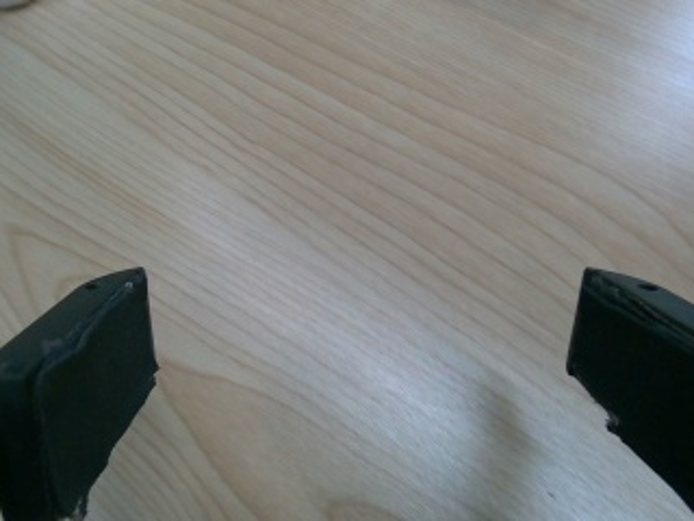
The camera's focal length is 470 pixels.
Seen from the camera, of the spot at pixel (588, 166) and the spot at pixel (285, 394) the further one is the spot at pixel (588, 166).
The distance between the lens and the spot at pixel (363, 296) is 14cm.
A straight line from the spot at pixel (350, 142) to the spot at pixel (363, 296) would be 6cm long.
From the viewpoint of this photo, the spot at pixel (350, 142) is 17cm away.
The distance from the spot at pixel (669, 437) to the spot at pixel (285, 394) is 8cm.
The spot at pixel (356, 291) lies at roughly 14cm from the camera.
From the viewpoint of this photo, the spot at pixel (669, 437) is 7cm away.
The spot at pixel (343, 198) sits 15cm from the camera.
